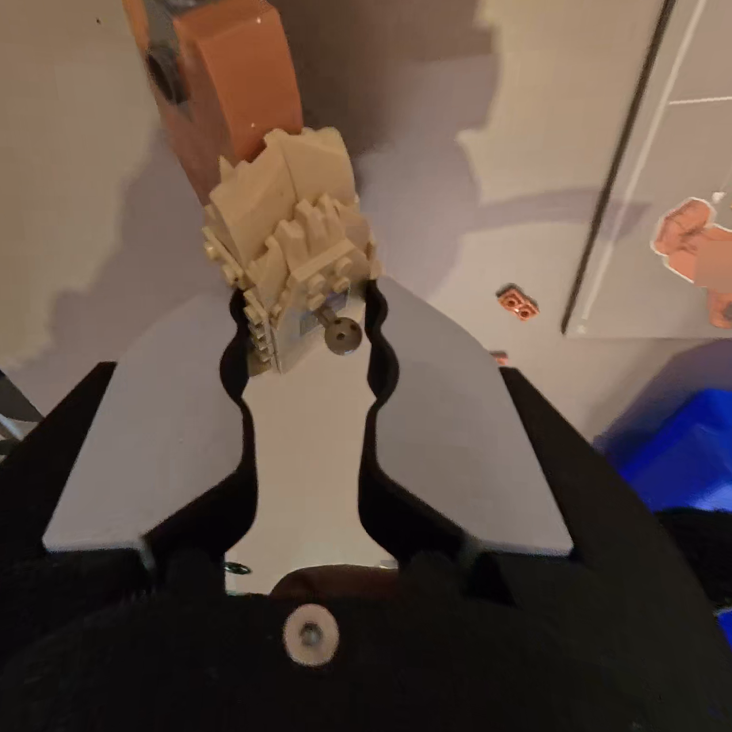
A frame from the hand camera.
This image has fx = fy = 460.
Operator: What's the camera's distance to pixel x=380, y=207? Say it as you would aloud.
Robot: sixteen centimetres
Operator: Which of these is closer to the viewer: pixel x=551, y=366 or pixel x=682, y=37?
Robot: pixel x=682, y=37
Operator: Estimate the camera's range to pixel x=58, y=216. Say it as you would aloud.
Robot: seventeen centimetres
